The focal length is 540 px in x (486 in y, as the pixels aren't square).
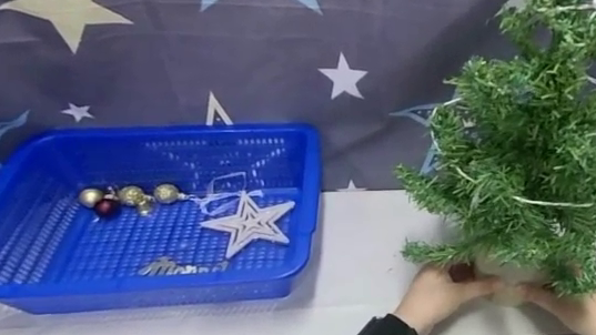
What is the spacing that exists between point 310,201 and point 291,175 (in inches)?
5.90

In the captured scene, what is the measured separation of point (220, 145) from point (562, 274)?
0.48 meters

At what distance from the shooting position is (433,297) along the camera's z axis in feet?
1.74

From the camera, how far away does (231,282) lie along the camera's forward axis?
68.1cm

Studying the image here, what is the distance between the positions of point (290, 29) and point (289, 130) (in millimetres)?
149

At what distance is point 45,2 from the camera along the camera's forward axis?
0.65 meters

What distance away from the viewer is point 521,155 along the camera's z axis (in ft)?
1.52

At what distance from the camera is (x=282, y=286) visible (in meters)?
0.66

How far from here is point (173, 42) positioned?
0.70 metres

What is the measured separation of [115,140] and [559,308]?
0.60 metres

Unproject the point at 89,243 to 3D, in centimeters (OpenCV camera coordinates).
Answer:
(-24.5, 10.7, 77.3)

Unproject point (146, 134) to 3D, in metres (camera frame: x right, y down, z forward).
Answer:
(-0.184, -0.044, 0.791)

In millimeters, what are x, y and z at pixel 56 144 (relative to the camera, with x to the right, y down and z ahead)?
(-282, -28, 793)

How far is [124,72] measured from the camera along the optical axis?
2.452 ft

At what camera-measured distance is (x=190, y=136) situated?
0.78 metres

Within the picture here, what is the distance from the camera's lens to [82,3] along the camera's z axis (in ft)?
2.14
